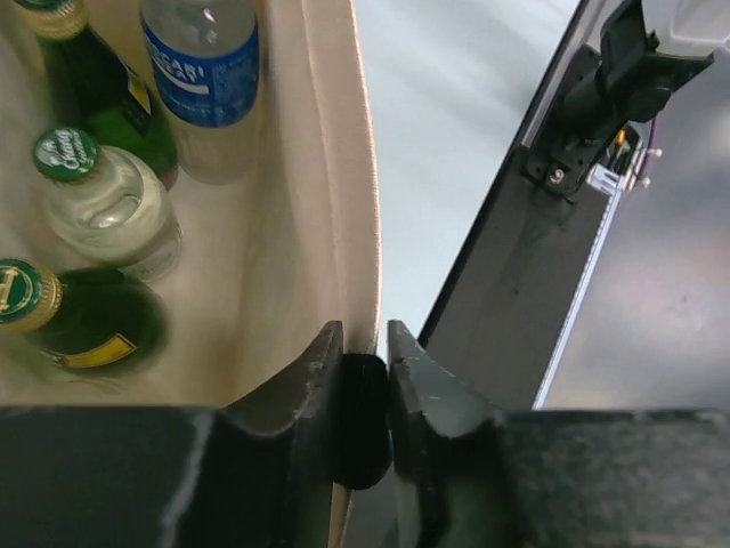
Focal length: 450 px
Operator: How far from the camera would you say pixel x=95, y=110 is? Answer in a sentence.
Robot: Its depth is about 254 mm.
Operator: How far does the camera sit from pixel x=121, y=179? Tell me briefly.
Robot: Somewhere near 236 mm.
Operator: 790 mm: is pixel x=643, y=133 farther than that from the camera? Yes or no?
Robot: No
